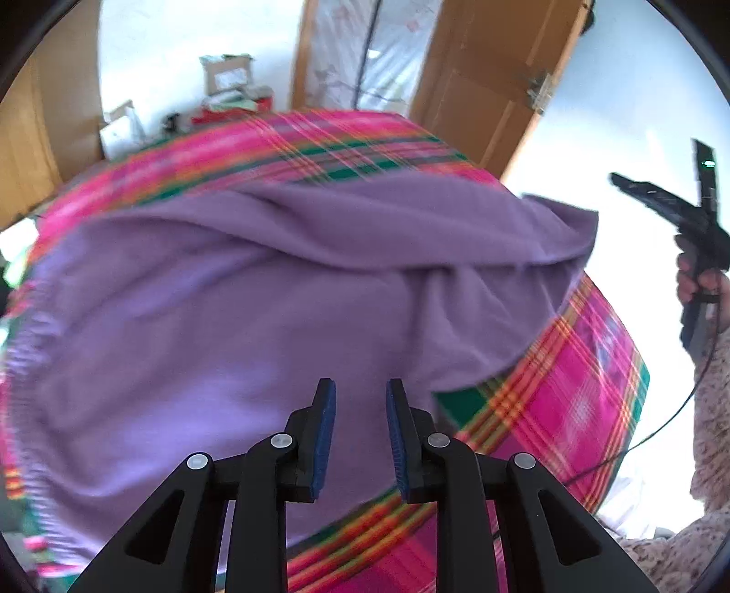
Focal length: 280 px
Input: For this image, determine the depth of pixel (407, 389). (in centimetres)
Output: 17.7
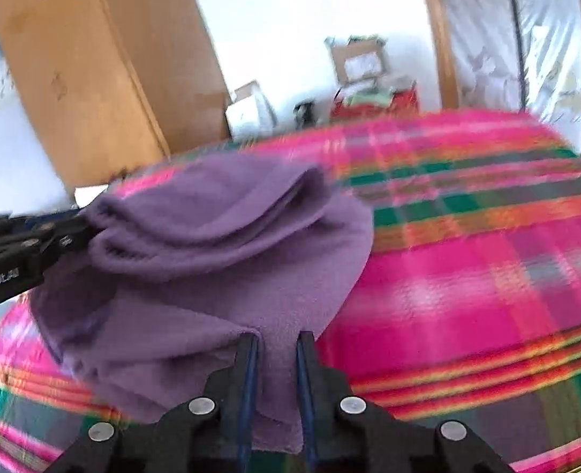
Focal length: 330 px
Input: For this image, determine the depth of pixel (45, 336). (in centimetres)
Output: 15.5
